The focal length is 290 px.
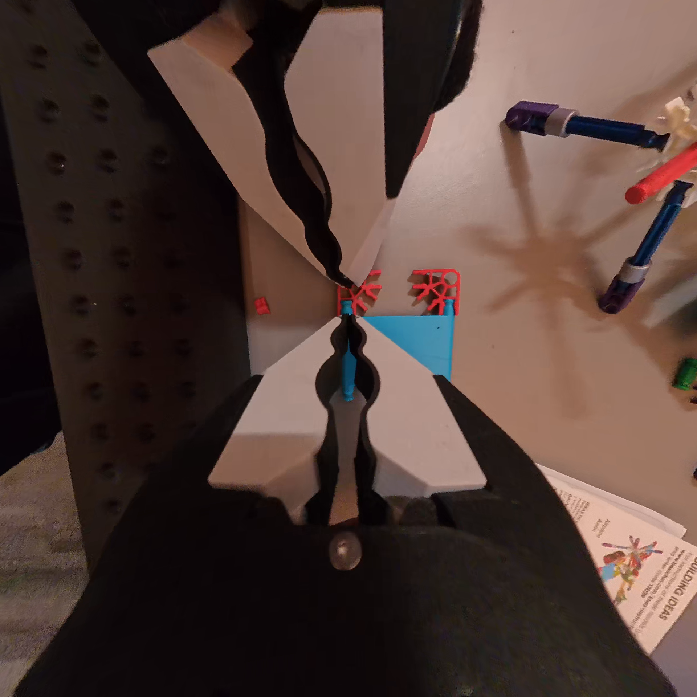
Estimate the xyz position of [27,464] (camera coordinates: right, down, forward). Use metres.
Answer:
(-1.190, 0.429, 1.082)

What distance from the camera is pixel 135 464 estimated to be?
153 millimetres

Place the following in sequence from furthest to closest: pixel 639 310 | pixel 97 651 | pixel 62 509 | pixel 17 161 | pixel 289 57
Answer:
1. pixel 62 509
2. pixel 639 310
3. pixel 17 161
4. pixel 289 57
5. pixel 97 651

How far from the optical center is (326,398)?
10.3 cm

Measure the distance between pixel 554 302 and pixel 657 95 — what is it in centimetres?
11.0

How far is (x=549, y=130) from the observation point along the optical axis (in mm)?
131

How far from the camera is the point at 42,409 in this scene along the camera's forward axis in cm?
20.2

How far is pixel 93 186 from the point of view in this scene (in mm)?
135

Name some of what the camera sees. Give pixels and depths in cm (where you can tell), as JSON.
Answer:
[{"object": "blue rod", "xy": [347, 373]}, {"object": "printed leaflet", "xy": [641, 565], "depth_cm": 15.8}, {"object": "flat blue panel", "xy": [415, 339], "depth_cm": 15.5}, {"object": "red connector", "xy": [358, 298], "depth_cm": 16.1}]

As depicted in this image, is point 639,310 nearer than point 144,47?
No

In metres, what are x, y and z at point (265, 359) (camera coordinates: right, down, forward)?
(-0.047, 0.006, 0.166)

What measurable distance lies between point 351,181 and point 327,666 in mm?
104

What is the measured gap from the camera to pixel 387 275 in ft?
0.522

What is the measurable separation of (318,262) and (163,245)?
77 millimetres

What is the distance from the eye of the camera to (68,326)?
144mm

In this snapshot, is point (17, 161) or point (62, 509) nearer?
point (17, 161)

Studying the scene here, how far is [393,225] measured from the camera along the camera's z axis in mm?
156

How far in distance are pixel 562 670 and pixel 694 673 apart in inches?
11.64
